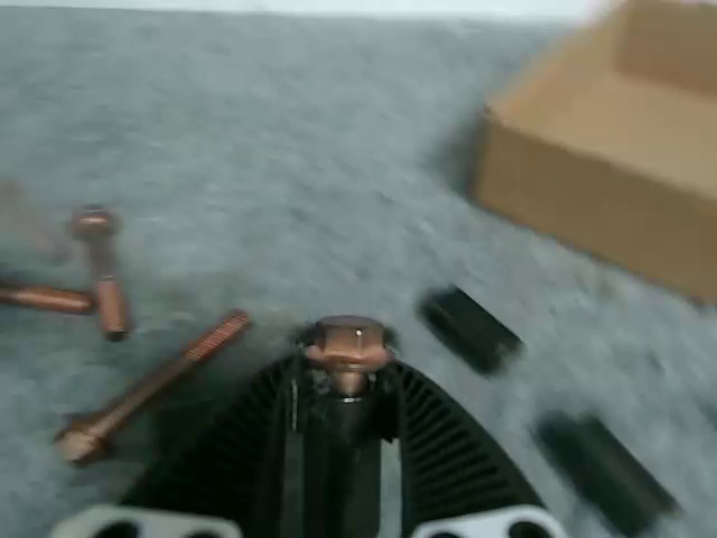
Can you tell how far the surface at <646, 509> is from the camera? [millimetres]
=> The camera is 138 mm from the surface at <646, 509>.
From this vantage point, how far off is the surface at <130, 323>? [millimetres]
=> 207 mm, roughly.
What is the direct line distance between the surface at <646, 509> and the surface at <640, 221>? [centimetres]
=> I get 9.6 cm.
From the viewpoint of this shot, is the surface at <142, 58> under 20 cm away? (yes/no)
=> no
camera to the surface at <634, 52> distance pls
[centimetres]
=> I'd say 28.4 cm.
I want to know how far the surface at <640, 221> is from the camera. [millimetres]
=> 181 mm from the camera.
